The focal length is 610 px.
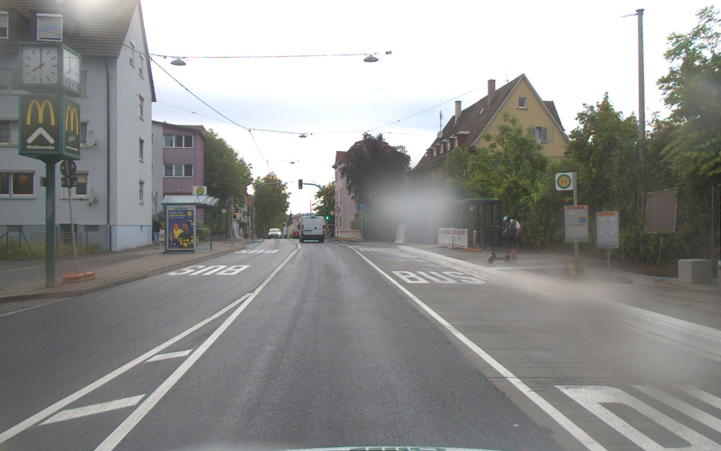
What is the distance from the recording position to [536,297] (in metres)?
13.0

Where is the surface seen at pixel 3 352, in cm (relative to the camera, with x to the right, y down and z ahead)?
(-460, 158, 770)

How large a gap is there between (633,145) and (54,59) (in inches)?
677

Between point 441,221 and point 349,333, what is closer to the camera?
point 349,333

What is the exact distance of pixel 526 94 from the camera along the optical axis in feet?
176

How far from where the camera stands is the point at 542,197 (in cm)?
3080

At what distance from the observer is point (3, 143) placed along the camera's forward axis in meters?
32.2

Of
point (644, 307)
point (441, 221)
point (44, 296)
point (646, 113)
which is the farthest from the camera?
point (441, 221)

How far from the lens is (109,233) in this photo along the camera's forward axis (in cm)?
3267

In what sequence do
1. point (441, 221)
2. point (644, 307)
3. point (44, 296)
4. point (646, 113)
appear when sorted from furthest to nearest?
point (441, 221)
point (646, 113)
point (44, 296)
point (644, 307)

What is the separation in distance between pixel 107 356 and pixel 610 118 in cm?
2098

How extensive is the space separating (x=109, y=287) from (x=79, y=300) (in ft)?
5.78

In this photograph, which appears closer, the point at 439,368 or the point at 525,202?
the point at 439,368

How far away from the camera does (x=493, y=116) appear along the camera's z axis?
2093 inches

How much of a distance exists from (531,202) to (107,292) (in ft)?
79.5

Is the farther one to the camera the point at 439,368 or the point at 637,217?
the point at 637,217

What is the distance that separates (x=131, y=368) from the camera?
6711 mm

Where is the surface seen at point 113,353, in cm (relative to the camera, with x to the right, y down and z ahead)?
(-314, 156, 753)

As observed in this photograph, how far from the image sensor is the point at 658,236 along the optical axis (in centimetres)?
1870

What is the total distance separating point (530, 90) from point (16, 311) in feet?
161

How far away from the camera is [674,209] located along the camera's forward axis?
17879 millimetres

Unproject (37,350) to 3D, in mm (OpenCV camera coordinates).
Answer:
(-4205, 1561, 7750)

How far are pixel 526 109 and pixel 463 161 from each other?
10.1m
